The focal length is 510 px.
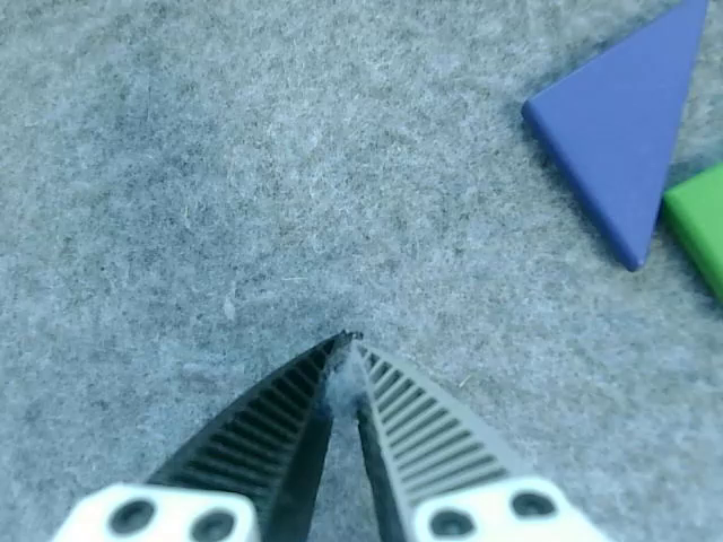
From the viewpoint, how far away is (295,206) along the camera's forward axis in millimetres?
138

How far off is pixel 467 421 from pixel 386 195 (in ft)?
0.207

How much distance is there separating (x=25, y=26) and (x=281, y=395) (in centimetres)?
15.3

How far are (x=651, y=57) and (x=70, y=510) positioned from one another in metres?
0.190

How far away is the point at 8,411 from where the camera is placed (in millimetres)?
155

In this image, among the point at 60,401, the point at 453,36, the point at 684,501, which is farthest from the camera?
the point at 60,401

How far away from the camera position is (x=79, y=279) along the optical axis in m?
0.153

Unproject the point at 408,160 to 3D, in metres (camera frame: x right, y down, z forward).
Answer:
(0.012, -0.029, 0.131)

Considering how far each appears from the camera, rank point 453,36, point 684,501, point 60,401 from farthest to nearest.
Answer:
point 60,401, point 453,36, point 684,501

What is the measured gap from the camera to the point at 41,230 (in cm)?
15.7

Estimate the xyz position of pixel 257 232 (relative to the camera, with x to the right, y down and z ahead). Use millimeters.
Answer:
(-29, -11, 140)

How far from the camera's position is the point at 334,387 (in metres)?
0.113

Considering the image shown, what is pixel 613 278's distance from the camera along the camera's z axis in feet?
0.384

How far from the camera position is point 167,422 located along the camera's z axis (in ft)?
0.467

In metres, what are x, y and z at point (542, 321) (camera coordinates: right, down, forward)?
(0.042, 0.012, 0.120)

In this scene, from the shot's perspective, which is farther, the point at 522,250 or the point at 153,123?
the point at 153,123

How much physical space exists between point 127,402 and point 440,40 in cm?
13.1

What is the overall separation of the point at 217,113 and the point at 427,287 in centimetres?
7.8

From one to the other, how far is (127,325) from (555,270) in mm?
118

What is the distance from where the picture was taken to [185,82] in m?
0.149

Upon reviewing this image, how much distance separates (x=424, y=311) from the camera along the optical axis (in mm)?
127
